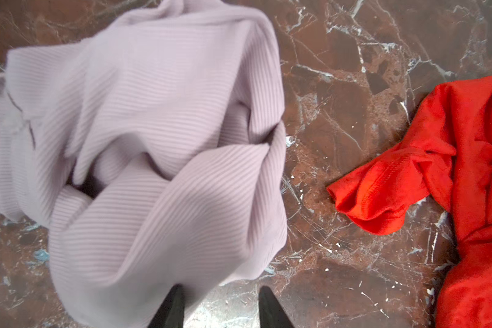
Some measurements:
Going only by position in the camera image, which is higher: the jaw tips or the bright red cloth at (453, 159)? In the camera image, the bright red cloth at (453, 159) appears higher than the jaw tips.
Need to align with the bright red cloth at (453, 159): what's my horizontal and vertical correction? The offset is 0.255 meters to the right and 0.008 meters up.
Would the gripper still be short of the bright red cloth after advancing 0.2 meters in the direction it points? No.
